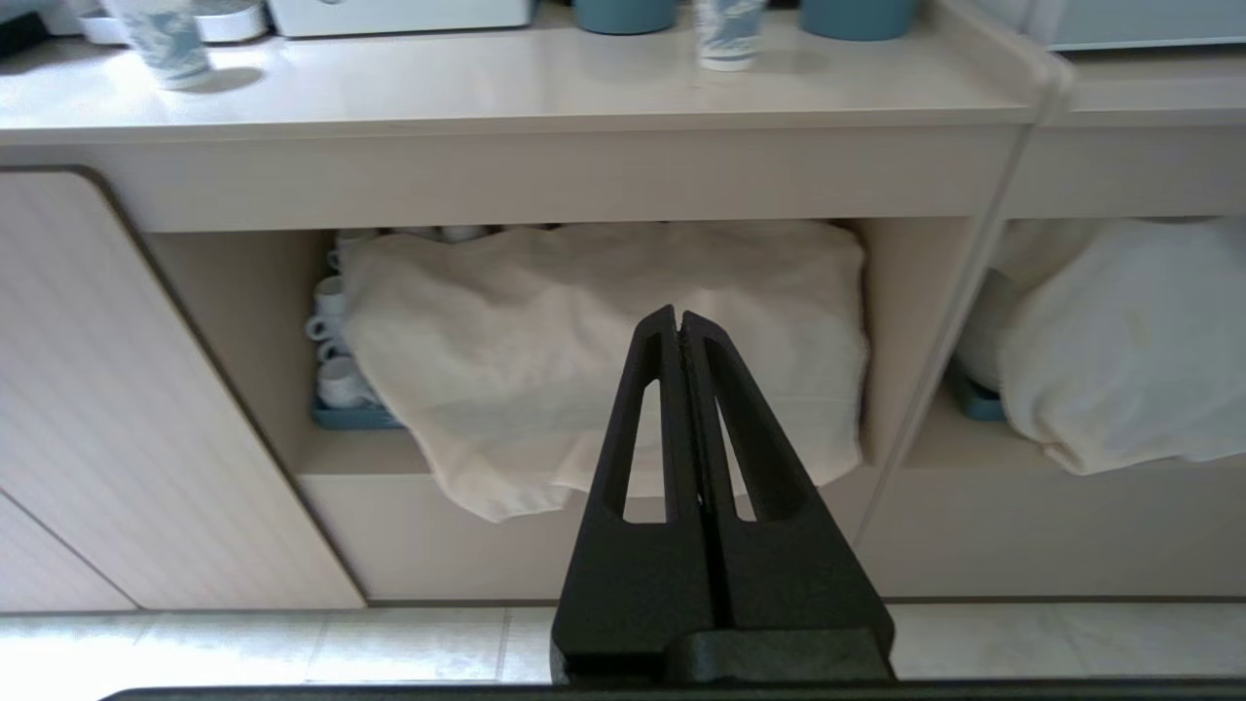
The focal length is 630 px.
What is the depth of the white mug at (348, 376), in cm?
90.2
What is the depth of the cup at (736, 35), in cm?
57.8
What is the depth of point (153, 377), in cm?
71.8
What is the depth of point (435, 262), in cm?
87.6
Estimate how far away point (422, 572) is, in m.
1.04
